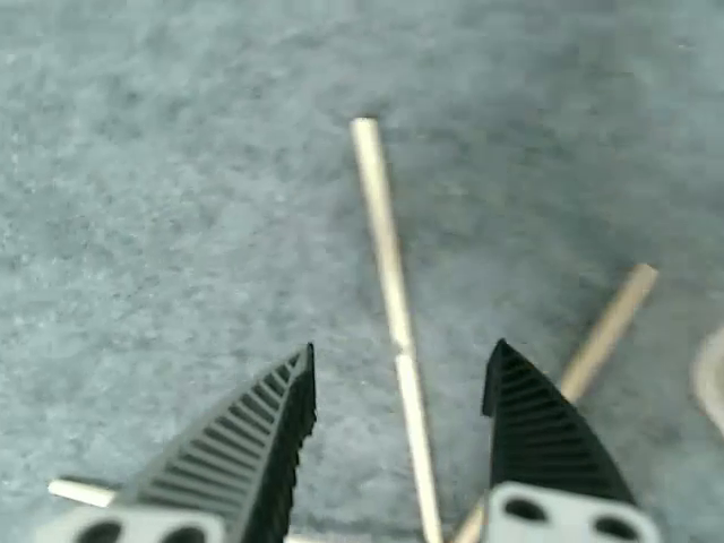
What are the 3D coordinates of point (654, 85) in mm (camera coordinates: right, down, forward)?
(89, -53, 151)

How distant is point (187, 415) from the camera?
0.18 meters

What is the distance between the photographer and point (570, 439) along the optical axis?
0.299 ft

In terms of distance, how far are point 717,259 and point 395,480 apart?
0.428 feet

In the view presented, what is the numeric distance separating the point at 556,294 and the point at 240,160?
0.357 ft

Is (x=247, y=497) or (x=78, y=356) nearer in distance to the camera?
(x=247, y=497)

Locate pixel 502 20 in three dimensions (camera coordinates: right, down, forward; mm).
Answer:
(43, -69, 146)

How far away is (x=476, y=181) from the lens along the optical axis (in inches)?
6.16

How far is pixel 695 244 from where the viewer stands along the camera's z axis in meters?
0.16

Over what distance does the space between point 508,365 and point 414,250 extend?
0.188ft

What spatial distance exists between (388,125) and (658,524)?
17.7 cm

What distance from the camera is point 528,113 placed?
0.499 ft

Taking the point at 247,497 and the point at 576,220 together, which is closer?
the point at 247,497

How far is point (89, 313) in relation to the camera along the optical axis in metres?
0.17

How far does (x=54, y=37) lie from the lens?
0.504ft

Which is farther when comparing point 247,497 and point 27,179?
point 27,179

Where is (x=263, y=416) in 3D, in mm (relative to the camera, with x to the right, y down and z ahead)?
(-17, 30, 101)

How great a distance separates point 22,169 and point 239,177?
70 millimetres

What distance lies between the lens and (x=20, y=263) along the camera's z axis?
17.1 centimetres

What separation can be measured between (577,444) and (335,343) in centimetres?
9.2

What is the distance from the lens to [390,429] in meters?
0.18
